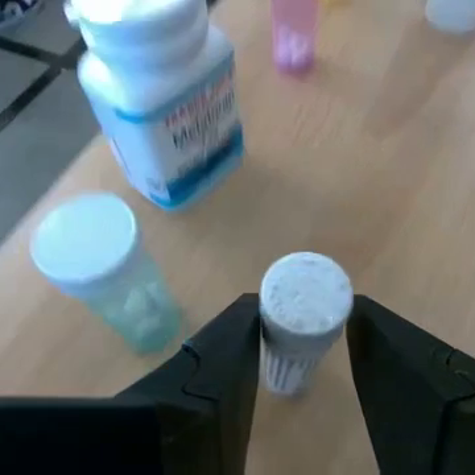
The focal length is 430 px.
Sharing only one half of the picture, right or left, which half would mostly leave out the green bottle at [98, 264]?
right
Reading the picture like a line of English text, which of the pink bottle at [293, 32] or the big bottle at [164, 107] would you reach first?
the big bottle
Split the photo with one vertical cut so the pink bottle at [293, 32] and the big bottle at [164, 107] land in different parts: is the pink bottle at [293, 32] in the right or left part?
right
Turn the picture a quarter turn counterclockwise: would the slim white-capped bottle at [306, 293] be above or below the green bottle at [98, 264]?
above
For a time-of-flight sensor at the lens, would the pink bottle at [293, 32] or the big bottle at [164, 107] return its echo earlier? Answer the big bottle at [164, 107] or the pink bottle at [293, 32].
the big bottle
